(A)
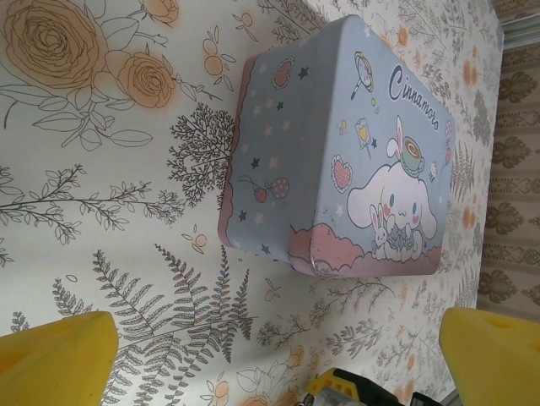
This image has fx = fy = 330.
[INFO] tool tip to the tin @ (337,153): 0.09 m
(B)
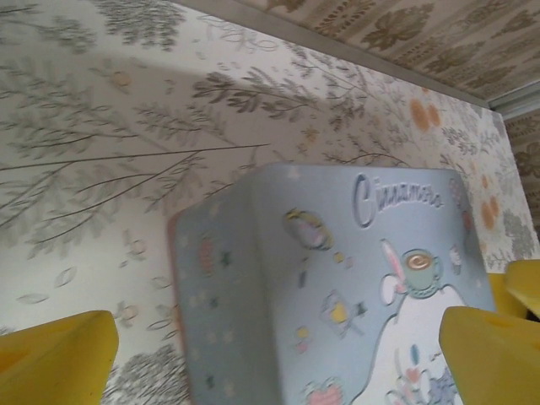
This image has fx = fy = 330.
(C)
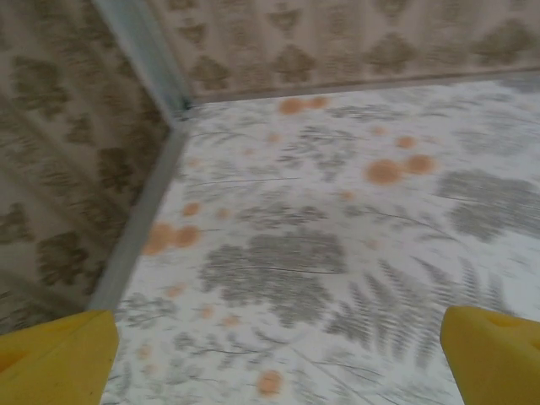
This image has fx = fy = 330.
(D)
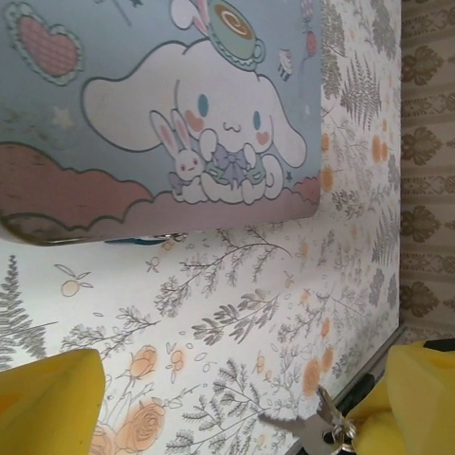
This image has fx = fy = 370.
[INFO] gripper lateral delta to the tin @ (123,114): Left 0.04 m
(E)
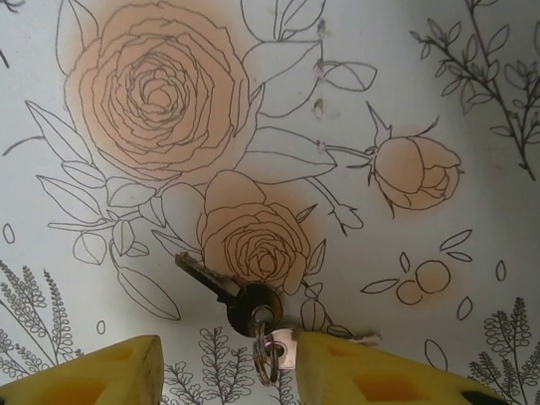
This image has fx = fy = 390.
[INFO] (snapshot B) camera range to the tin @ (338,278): 0.12 m
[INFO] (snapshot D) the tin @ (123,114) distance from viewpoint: 0.11 m
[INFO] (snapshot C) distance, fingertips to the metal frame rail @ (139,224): 0.38 m
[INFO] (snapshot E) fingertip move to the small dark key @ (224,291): Left 0.00 m, up 0.01 m, forward 0.01 m
